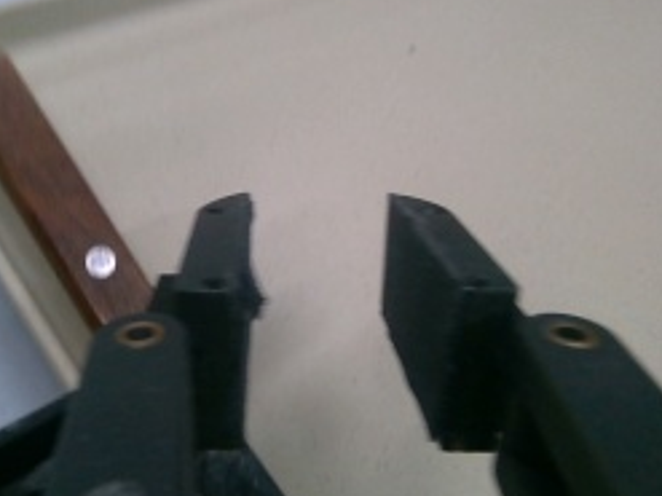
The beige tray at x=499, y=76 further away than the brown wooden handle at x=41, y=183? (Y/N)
Y.
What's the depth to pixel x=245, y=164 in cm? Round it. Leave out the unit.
15
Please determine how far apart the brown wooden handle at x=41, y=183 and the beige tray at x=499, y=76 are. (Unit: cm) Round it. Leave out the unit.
15
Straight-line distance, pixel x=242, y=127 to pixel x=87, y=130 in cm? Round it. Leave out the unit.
4
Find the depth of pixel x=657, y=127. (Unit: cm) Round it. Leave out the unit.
22
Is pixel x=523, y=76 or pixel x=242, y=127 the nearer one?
pixel x=242, y=127
